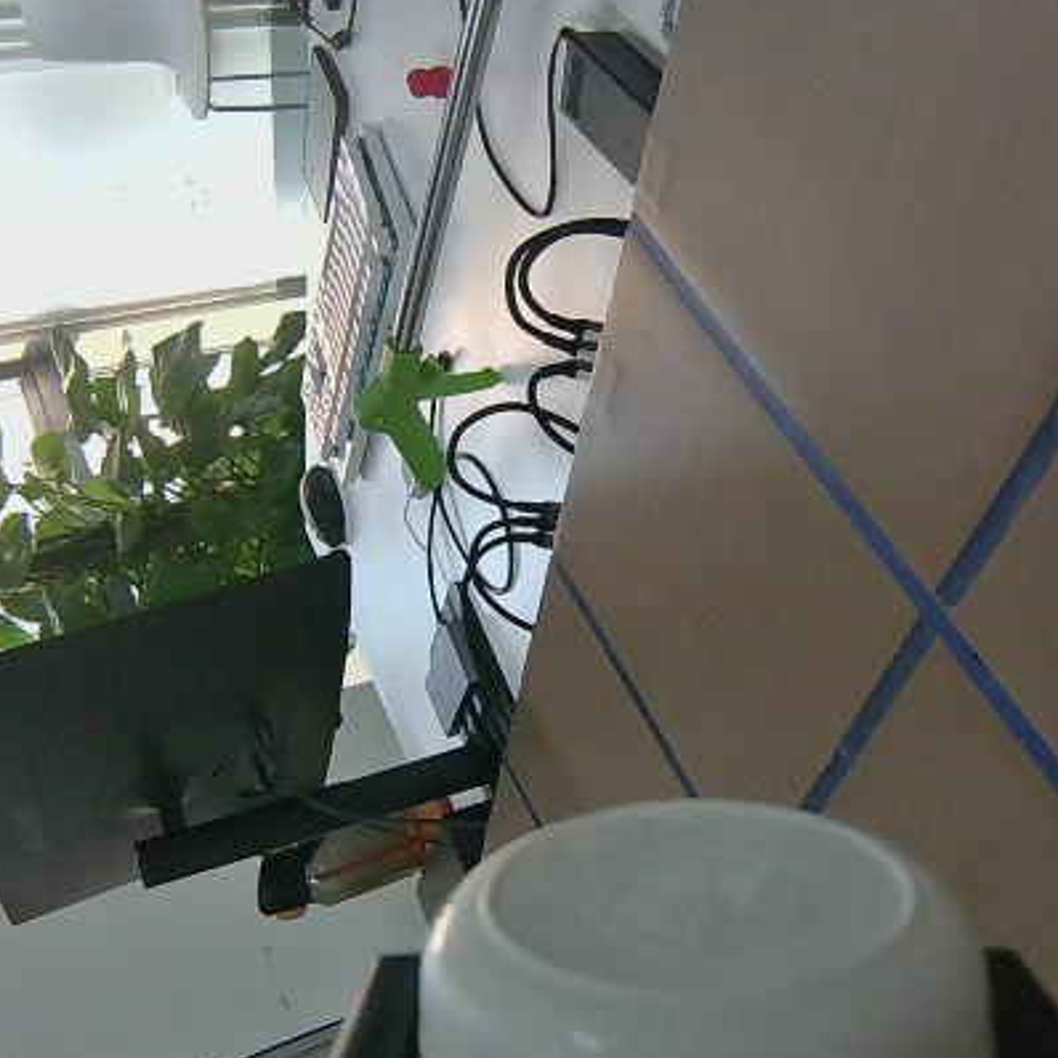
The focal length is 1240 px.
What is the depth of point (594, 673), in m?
0.736
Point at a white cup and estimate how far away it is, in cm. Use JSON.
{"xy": [687, 995], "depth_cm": 10.9}
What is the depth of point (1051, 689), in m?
0.403
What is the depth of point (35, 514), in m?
2.887
